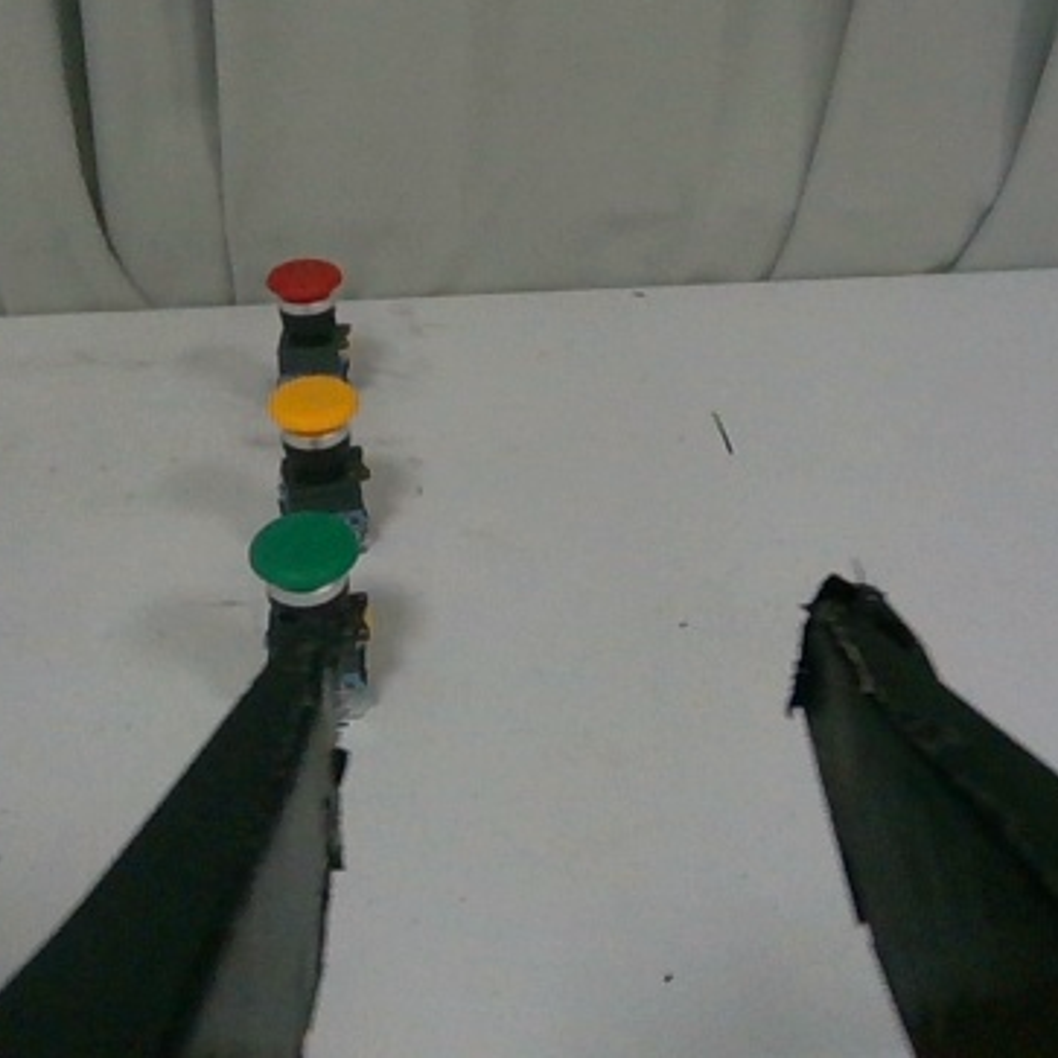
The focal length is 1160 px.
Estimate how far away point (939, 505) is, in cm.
53.5
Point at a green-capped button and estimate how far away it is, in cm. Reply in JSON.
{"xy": [301, 555], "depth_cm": 39.4}
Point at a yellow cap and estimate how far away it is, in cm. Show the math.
Location: (316, 403)
Edges: (269, 406), (357, 406)
Span in the image = 357 - 269 = 88 px
Physical span ~ 3.6 cm
Distance = focal length * physical span / span in the image = 1160 * 3.6 / 88 = 47.5 cm
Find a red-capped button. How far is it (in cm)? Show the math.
Location: (310, 278)
Edges: (269, 281), (342, 281)
Span in the image = 342 - 269 = 73 px
Physical span ~ 3.7 cm
Distance = focal length * physical span / span in the image = 1160 * 3.7 / 73 = 58.8 cm
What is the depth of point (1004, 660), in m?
0.450
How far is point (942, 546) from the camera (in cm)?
50.9
